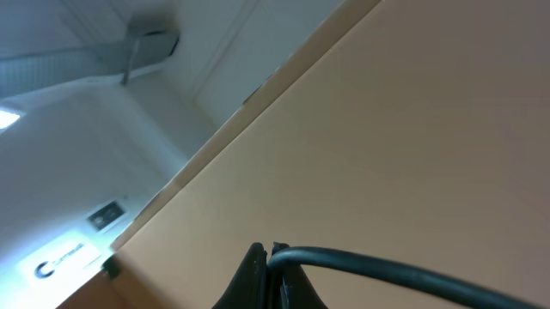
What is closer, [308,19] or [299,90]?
[299,90]

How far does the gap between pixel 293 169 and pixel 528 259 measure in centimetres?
35.5

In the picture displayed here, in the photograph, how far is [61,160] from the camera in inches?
83.17

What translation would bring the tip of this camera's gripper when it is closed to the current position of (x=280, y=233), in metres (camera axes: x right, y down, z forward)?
(0.018, 0.128, 0.479)

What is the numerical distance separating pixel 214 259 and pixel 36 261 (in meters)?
1.802

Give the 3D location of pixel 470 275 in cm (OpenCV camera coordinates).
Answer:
(30.8, 18.8, 42.8)

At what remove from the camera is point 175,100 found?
2569mm

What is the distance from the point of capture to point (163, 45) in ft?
7.461

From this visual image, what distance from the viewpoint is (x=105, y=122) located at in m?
2.424

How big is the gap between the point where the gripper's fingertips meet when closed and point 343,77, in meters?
0.349

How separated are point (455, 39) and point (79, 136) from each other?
2.635 metres

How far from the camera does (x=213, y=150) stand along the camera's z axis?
1.862 feet

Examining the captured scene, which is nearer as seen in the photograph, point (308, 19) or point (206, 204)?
point (206, 204)

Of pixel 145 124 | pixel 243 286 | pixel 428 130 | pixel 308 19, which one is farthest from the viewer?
pixel 145 124

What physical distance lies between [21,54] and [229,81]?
4.176 ft

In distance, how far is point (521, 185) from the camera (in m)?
0.347

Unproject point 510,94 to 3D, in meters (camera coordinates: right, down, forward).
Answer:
(0.273, -0.068, 0.315)

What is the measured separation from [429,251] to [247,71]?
1926 mm

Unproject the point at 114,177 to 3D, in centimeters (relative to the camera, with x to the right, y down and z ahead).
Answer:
(-130.3, 19.4, 229.6)

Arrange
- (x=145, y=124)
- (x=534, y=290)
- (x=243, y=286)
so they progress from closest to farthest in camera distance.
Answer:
1. (x=243, y=286)
2. (x=534, y=290)
3. (x=145, y=124)

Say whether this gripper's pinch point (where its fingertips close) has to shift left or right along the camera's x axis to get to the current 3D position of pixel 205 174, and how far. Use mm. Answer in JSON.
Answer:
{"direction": "left", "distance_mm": 142}

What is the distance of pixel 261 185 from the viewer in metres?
0.544

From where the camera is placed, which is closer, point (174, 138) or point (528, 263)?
point (528, 263)

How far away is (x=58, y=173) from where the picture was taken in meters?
2.069

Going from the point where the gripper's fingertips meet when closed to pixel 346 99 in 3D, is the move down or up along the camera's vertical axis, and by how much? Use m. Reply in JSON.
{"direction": "up", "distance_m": 0.113}

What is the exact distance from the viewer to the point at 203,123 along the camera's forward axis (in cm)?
262.8

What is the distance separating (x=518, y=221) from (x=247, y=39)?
196.3 cm
